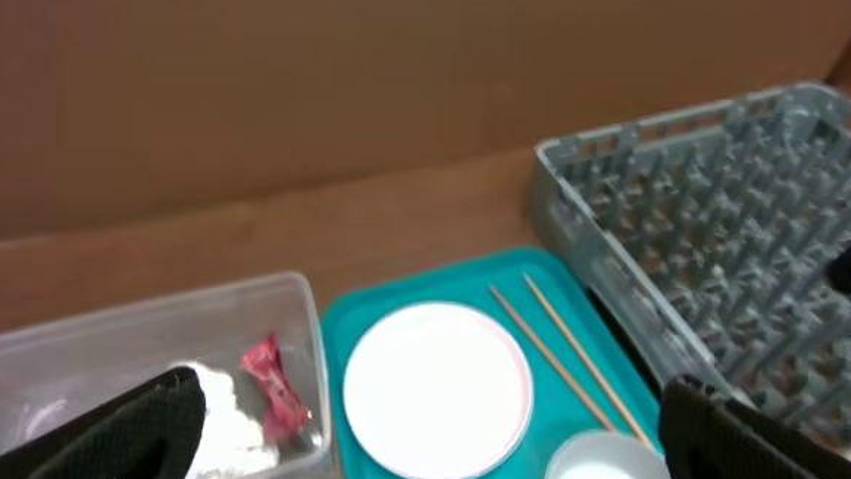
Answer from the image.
- Tell me the distance from the viewpoint to the red wrapper. Reply in plain English.
- In camera coordinates, the red wrapper has a depth of 42 cm.
- Relative to where the hand is now, is the red wrapper left or right? Reply in plain English.
- Aligning the TCP with the red wrapper requires a shift to the left.
- Along the approach direction, how far is the large white plate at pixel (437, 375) past the fingertips? Reply in plain English.
- The forward offset of the large white plate from the gripper's fingertips along the gripper's axis is 30 cm.
- by how far is the red wrapper above or below the gripper axis in the wrist cam image
Reply in plain English.
- From the hand camera's perspective, the red wrapper is offset from the gripper centerline by 27 cm down.
